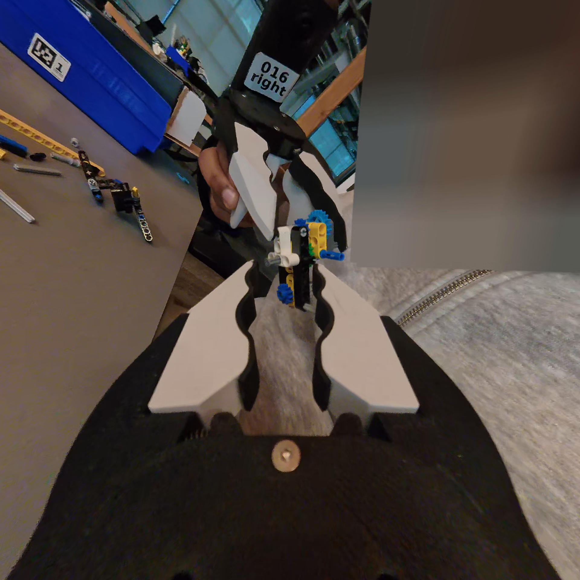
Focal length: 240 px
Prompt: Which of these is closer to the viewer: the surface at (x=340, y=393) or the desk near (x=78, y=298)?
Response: the surface at (x=340, y=393)

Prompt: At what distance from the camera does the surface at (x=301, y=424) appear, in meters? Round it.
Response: 0.14 meters

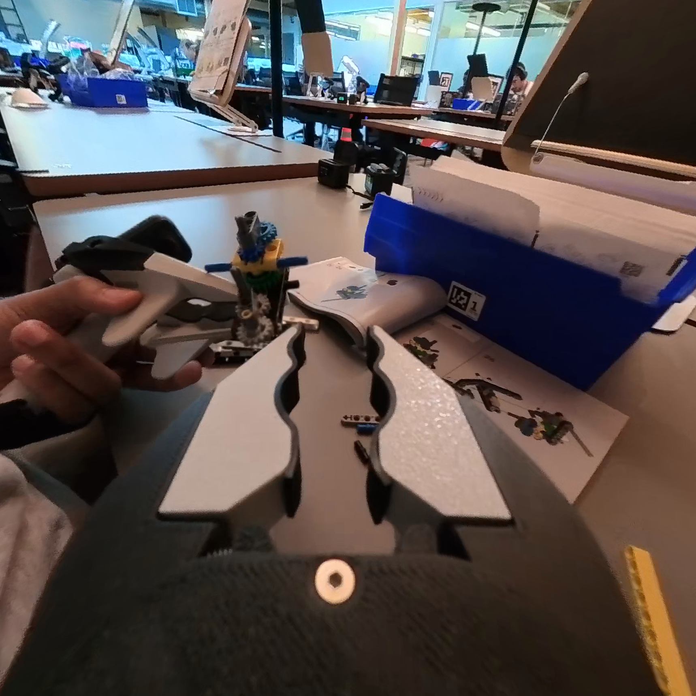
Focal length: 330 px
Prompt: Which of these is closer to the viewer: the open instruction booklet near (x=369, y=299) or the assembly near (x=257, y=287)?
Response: the assembly

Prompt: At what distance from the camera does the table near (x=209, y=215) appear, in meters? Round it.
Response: 0.57 meters

